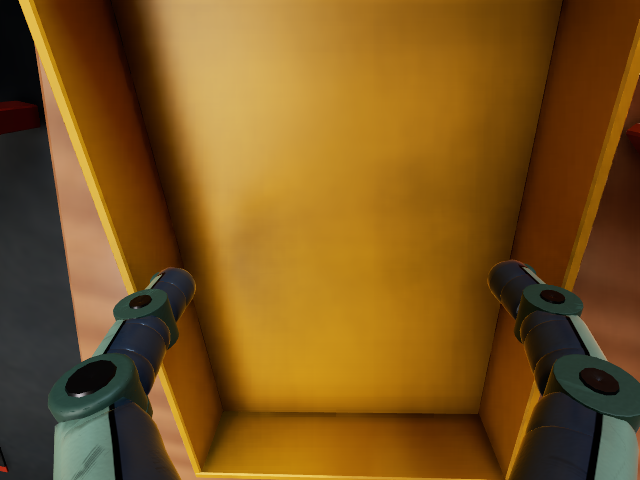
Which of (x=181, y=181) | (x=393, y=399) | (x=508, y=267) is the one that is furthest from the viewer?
(x=393, y=399)

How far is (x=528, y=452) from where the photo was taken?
45 millimetres

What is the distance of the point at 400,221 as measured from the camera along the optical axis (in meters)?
0.111

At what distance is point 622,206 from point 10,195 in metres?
1.528

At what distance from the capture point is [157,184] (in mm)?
109

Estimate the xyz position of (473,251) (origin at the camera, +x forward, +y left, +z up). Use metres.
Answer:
(0.114, -0.051, -0.004)

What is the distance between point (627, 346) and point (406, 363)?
8.4 centimetres

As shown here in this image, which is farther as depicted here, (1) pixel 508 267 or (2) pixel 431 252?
(2) pixel 431 252

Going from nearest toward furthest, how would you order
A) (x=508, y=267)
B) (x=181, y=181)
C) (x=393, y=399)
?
(x=508, y=267) < (x=181, y=181) < (x=393, y=399)

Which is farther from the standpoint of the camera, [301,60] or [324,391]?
[324,391]

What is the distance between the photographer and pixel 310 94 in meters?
0.096

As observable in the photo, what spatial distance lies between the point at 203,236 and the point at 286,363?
2.49 inches

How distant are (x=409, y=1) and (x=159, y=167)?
0.085 metres

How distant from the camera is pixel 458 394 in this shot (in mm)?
144

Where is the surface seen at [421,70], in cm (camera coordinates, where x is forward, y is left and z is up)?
(9.2, -2.7, 4.5)

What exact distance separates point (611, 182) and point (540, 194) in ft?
0.094

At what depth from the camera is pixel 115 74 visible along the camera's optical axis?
0.296 ft

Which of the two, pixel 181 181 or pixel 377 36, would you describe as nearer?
pixel 377 36

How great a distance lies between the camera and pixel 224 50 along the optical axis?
0.303ft

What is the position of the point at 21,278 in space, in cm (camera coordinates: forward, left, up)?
(128.7, 112.1, -14.5)

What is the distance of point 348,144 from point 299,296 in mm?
57

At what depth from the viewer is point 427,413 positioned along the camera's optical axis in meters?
0.151

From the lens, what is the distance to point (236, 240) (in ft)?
0.386
